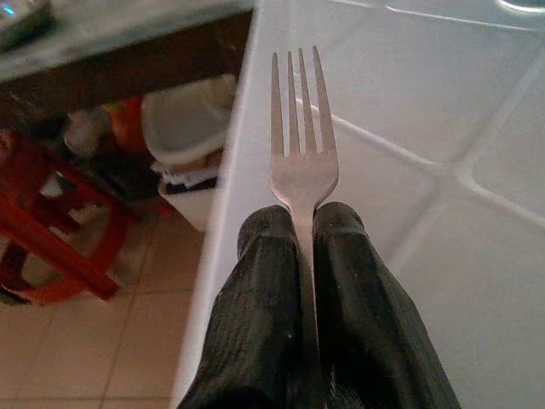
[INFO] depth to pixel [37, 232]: 33.3 inches
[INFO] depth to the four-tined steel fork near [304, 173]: 4.4 inches
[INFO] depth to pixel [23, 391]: 36.3 inches
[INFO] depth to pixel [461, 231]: 4.3 inches
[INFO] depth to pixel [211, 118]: 36.6 inches
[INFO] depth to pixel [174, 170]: 35.8 inches
